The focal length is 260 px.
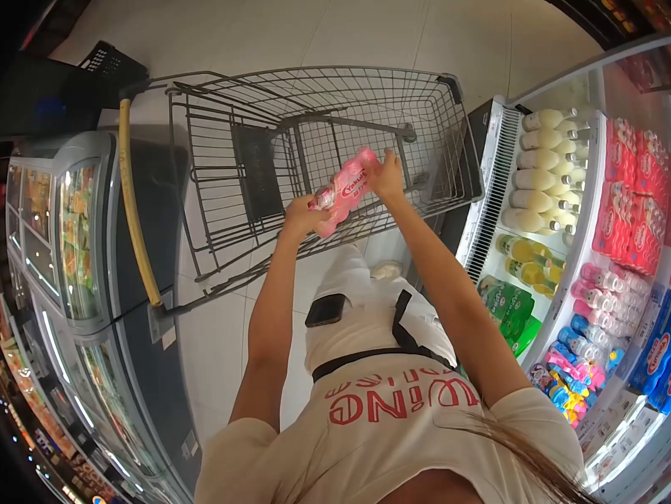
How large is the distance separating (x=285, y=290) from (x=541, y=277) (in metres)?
0.795

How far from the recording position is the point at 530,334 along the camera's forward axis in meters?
0.713

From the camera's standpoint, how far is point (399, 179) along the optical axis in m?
0.484

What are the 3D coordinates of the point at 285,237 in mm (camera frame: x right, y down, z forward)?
(-84, -25, 433)

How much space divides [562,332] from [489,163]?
64.5 cm

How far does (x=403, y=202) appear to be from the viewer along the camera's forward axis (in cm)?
45.2

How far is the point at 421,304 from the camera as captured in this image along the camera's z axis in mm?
540

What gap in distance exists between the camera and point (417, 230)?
1.355ft

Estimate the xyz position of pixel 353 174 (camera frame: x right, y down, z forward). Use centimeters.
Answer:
(3.7, -16.6, 53.7)

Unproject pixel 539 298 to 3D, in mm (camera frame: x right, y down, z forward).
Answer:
(816, 187, 787)

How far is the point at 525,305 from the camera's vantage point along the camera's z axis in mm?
699

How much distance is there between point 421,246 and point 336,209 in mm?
214

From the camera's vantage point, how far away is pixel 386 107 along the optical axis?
2.520 ft

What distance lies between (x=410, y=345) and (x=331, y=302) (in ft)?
0.729

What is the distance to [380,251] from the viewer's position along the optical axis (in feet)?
4.227

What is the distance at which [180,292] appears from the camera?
1.432 metres

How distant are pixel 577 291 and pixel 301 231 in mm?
750
